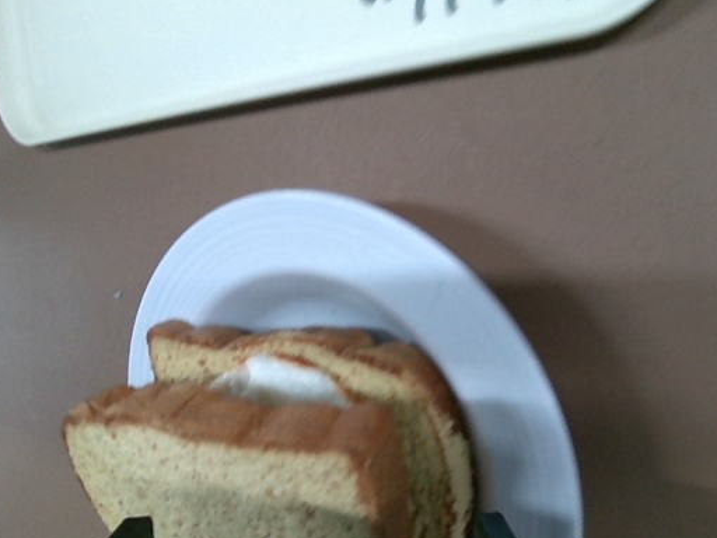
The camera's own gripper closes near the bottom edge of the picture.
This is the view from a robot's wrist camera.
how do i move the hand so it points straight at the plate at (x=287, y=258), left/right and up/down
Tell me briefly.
That's 13 mm left and 79 mm up.
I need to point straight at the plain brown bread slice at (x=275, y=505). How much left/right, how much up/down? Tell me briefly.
Move 13 mm left and 3 mm up.
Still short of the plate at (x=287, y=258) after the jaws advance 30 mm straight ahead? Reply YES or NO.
YES
